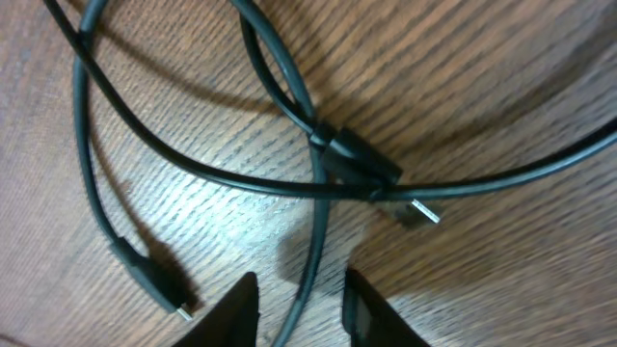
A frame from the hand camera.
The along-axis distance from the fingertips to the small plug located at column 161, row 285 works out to 1.6cm.
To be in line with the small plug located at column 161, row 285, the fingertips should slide 5.4cm left.
